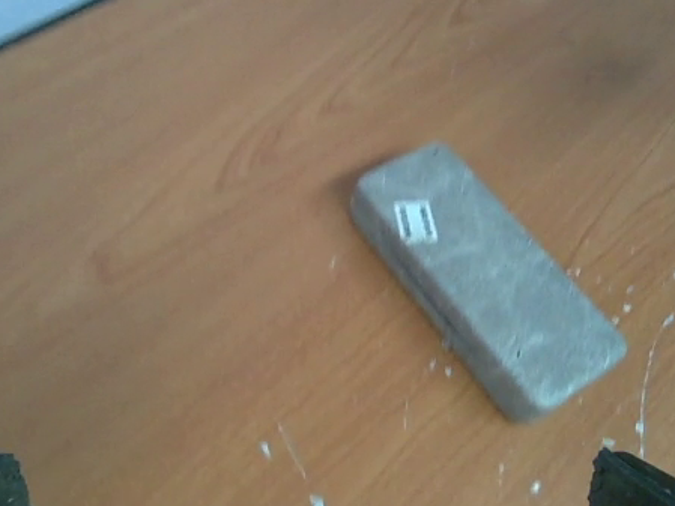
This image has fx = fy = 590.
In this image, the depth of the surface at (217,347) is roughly 314 millimetres.
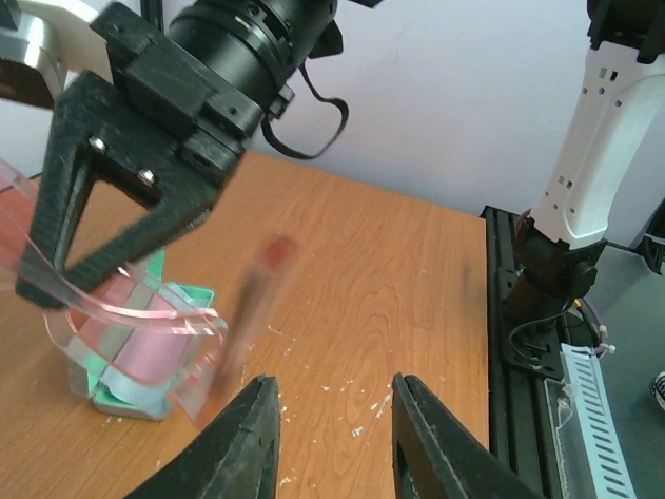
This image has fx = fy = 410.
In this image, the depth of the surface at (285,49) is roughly 195 millimetres.
